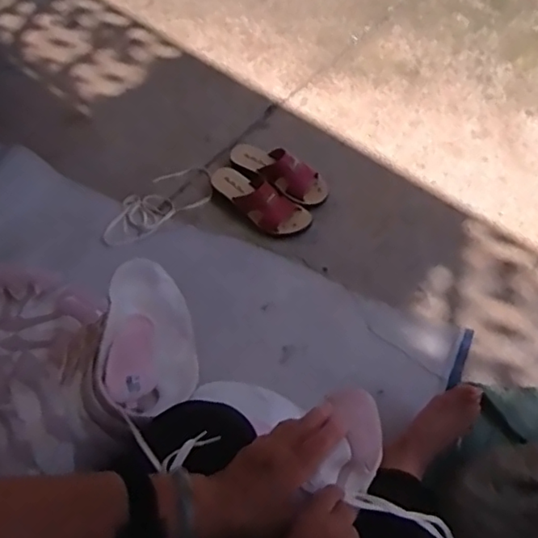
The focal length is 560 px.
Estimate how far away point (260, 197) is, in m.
1.119
